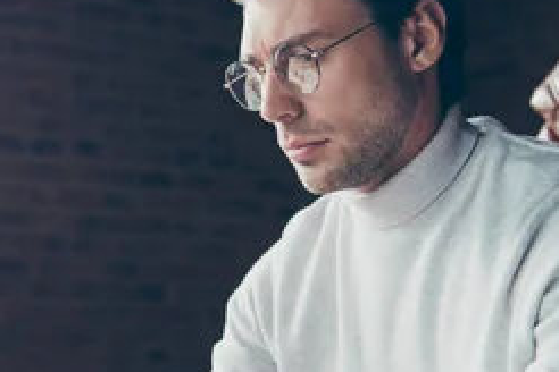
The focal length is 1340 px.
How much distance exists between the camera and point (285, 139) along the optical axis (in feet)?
5.61

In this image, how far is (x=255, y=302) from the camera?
1.83m

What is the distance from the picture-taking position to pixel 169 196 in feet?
14.3

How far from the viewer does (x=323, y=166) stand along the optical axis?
168 cm

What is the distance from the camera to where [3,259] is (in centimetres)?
391

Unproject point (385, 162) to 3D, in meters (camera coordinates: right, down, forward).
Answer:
(0.13, -0.03, 1.70)

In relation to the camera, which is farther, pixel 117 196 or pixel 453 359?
pixel 117 196

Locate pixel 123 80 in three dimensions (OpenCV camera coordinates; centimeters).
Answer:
(-50, -34, 428)

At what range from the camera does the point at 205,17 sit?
4515 millimetres

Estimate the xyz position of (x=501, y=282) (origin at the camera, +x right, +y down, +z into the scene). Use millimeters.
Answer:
(250, 110, 1534)

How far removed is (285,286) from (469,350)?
12.2 inches

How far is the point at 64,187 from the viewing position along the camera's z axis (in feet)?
13.4

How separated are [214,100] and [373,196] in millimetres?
2836

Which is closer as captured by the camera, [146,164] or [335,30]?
[335,30]

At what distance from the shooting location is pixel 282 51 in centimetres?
167

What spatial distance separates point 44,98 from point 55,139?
129 millimetres

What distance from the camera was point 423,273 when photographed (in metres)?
1.66

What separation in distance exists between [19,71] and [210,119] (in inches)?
29.4

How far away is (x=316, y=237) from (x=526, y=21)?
10.1ft

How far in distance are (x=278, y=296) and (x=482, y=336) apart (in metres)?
0.34
